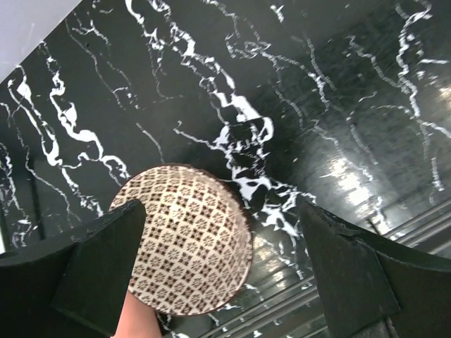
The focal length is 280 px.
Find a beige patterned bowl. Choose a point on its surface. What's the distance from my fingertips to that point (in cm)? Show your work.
Where the fingertips would meet: at (222, 207), depth: about 14.9 cm
Beige patterned bowl: at (192, 267), depth: about 24.4 cm
Forward = object depth - fingertip depth = 24.4 - 14.9 = 9.5 cm
Right of the fingertips: about -2.9 cm
Down from the fingertips: about 6.6 cm
Distance = sqrt(forward^2 + right^2 + down^2) = sqrt(9.5^2 + (-2.9)^2 + 6.6^2) = 11.9 cm
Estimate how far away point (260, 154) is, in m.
0.24
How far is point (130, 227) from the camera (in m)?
0.13
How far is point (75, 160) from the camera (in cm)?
28.5
